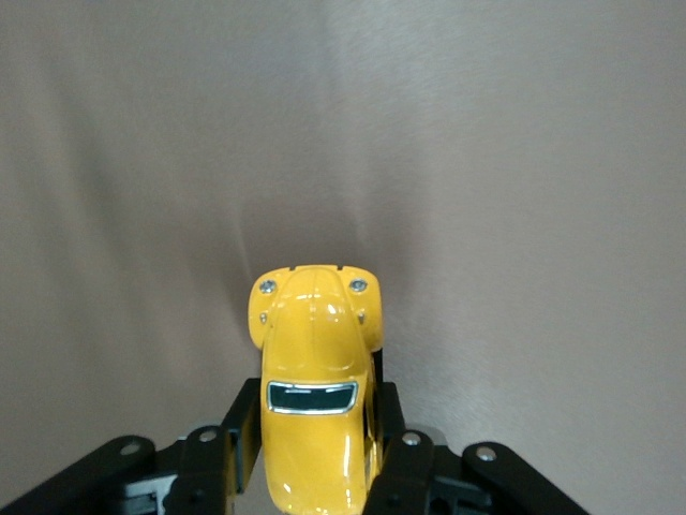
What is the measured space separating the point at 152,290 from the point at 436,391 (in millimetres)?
135

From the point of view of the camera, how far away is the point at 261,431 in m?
0.151

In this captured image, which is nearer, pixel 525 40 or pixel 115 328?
pixel 525 40

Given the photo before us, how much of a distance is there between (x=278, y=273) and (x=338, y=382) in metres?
0.043

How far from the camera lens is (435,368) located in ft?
0.610

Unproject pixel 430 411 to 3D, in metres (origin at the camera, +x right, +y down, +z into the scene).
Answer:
(0.039, 0.069, 0.191)

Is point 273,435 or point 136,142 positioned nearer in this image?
point 273,435

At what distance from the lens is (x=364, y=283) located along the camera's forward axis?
144 mm

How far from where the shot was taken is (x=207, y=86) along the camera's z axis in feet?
0.532

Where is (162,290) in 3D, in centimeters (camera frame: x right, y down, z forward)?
(-8.1, 1.2, 18.2)

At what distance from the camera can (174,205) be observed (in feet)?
0.568

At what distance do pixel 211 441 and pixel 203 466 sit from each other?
0.040 ft

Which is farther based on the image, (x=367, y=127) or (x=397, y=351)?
(x=397, y=351)

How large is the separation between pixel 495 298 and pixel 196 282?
5.09 inches

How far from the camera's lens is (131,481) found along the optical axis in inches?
4.02

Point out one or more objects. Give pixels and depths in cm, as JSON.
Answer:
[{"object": "car", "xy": [316, 376], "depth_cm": 13.5}]

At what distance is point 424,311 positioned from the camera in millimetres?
180

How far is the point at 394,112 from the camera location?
16.2 centimetres
